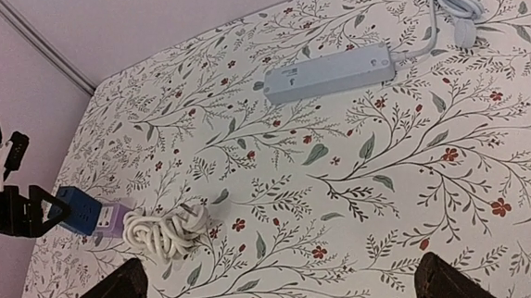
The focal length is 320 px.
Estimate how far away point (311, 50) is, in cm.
47.0
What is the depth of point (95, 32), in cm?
67.5
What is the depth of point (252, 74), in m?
0.498
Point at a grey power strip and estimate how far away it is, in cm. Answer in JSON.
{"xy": [367, 66], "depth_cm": 36.3}
